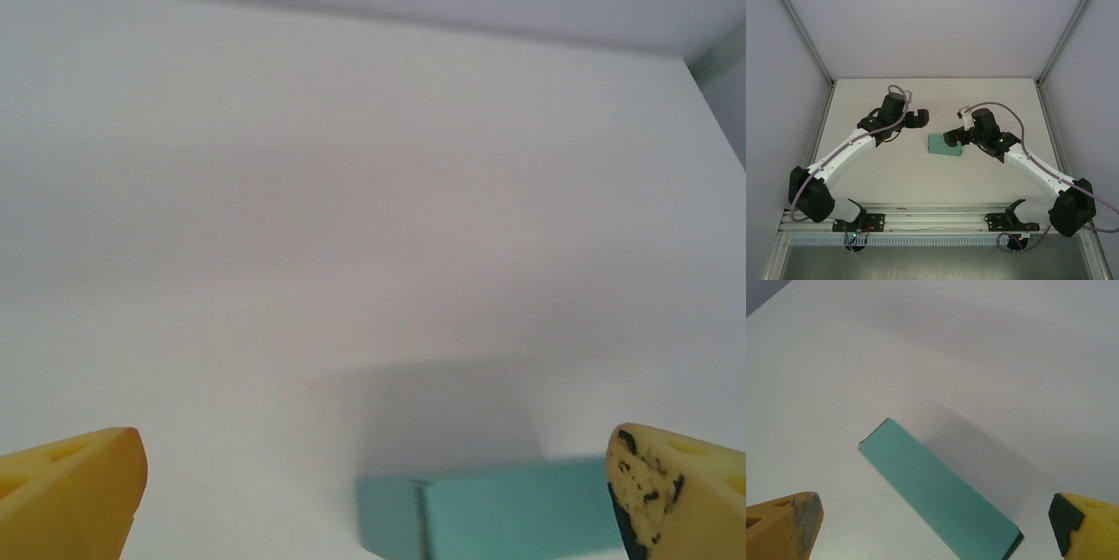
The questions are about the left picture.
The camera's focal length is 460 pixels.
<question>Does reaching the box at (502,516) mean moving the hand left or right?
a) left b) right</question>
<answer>b)</answer>
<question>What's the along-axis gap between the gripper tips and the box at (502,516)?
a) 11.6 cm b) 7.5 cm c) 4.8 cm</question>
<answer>b)</answer>
